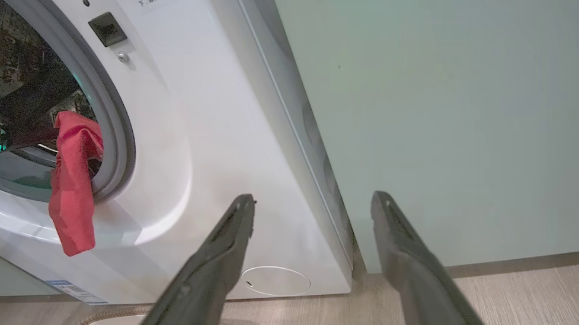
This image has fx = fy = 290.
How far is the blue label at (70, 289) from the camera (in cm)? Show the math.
True size ≈ 11.2 cm
Endpoints: (51, 280), (100, 304)
Apparent size = √((100 − 51)² + (304 − 280)²) = 55 px
Distance = focal length × true size ÷ apparent size = 290 × 11.2 ÷ 55 = 59.1 cm
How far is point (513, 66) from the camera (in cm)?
21.1
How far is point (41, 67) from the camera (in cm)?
53.9
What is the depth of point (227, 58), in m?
0.217
